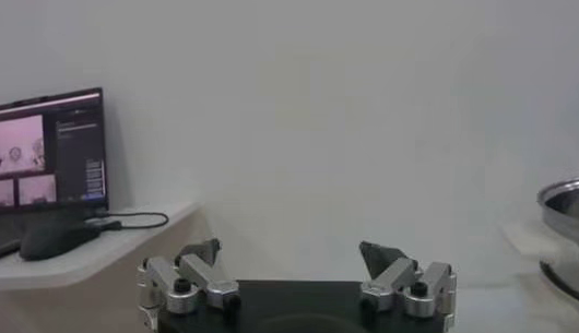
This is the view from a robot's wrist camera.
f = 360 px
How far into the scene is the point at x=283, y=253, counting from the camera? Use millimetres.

703 mm.

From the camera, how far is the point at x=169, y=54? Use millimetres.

699 mm.

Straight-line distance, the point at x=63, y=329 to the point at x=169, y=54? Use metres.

0.654 m.

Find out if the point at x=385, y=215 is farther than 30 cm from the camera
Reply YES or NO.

YES.

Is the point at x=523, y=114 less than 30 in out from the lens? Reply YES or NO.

YES.

